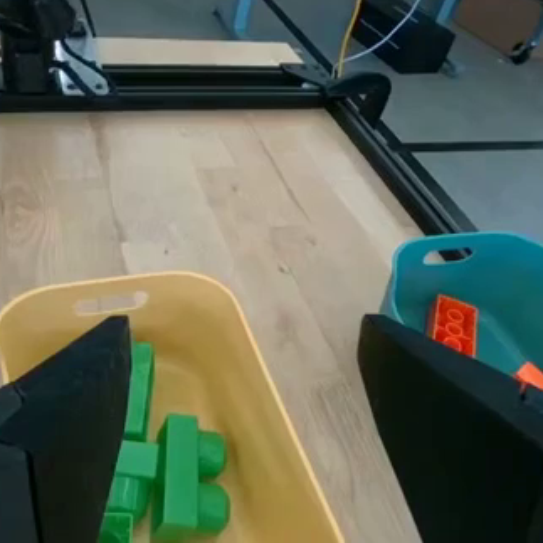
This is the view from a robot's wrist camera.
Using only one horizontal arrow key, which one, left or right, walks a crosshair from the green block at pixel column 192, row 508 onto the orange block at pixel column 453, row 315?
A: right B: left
A
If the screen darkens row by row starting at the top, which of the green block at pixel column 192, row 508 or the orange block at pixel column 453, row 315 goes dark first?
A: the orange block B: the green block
A
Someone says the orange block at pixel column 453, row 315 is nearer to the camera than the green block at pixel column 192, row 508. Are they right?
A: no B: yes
A
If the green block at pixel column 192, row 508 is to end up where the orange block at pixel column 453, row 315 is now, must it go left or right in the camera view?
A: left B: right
B
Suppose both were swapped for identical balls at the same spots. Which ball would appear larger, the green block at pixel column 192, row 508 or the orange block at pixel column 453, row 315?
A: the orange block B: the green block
B
